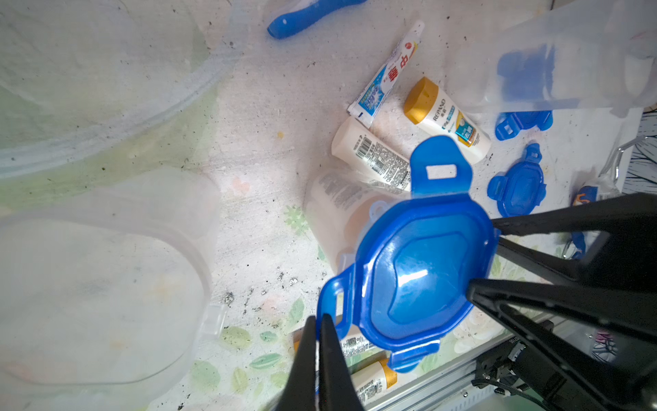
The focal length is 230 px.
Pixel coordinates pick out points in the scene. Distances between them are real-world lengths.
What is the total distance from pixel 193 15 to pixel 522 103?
0.293 metres

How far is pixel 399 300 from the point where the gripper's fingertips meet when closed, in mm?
46

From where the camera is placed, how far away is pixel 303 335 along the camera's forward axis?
81 mm

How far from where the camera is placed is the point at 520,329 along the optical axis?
0.128 meters

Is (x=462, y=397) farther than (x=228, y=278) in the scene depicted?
Yes

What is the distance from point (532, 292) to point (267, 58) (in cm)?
23.4

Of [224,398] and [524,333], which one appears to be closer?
[524,333]

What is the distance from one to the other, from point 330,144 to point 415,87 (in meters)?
0.107

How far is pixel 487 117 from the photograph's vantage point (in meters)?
0.292

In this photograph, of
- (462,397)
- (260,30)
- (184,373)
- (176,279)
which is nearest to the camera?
(260,30)

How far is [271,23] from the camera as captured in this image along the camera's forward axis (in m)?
0.187

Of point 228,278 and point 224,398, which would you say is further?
point 224,398

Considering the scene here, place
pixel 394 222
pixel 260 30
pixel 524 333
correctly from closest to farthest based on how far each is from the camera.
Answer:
1. pixel 394 222
2. pixel 524 333
3. pixel 260 30

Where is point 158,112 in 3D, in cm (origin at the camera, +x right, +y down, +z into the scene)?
(-12.9, -6.4, 18.3)

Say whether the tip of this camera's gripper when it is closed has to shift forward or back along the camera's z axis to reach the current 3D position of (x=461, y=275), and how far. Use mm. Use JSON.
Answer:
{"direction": "forward", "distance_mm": 34}

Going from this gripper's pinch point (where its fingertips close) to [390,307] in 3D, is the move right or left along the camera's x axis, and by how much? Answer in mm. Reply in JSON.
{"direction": "right", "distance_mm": 35}

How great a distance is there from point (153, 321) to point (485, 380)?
533 mm

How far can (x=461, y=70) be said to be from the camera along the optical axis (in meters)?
0.263

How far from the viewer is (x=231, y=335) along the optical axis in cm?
24.8

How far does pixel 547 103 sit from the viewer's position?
19.9cm

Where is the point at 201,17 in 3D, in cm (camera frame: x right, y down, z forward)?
(-9.2, -13.1, 17.8)

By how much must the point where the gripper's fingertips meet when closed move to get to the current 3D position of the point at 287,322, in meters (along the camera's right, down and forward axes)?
(-0.039, 0.083, 0.171)

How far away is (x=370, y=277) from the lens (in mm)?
106

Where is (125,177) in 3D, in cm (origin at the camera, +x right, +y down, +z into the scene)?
(-15.8, -1.6, 18.5)

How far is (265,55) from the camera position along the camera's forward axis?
19.7 cm

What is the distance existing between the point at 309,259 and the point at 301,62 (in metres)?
0.184

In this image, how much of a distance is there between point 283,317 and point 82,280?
7.17 inches
